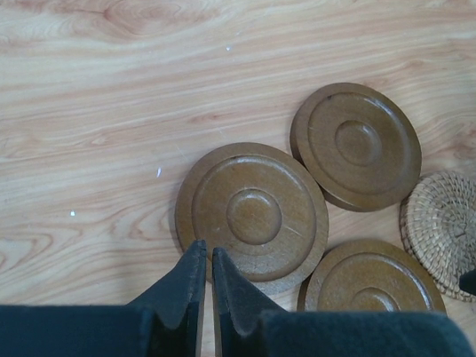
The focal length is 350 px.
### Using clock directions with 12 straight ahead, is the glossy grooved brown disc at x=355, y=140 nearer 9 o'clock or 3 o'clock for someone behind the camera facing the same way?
3 o'clock

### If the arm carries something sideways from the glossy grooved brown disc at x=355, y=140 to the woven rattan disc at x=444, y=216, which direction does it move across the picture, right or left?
right

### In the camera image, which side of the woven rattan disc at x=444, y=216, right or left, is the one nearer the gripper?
left

